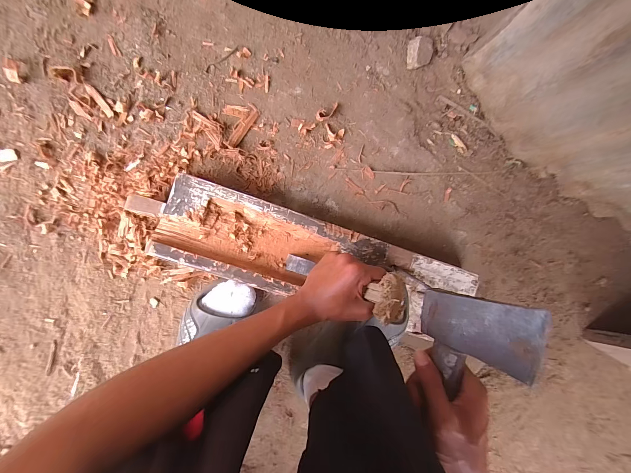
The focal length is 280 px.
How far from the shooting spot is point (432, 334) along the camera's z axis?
12.38 inches

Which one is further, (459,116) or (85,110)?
(459,116)

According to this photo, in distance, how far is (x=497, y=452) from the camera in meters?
0.61

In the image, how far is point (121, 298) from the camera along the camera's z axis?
1.570 ft

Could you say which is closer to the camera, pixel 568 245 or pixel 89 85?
pixel 89 85

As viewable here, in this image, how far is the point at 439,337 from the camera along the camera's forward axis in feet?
1.01

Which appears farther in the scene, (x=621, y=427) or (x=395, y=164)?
(x=621, y=427)

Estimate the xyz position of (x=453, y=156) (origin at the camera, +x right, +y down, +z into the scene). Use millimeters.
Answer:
(271, -158, 559)

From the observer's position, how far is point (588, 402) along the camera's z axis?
0.61m

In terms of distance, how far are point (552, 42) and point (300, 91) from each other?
369mm

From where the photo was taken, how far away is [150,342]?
0.49 m

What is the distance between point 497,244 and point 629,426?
513 millimetres

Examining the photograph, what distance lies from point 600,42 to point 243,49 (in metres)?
0.49

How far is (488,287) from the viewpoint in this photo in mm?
575

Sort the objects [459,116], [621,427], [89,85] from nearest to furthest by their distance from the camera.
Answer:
[89,85] < [459,116] < [621,427]

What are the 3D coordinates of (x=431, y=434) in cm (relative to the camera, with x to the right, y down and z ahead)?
(11.4, 19.5, 27.9)

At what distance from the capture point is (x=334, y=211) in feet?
1.71

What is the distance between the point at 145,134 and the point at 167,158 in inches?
1.97

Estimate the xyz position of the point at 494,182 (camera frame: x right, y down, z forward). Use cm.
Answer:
(36.0, -10.8, 57.3)

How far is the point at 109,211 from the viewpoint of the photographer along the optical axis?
0.46m

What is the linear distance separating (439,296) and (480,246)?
1.049ft

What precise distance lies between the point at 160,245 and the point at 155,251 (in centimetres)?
1.1

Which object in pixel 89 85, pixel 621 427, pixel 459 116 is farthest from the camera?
pixel 621 427
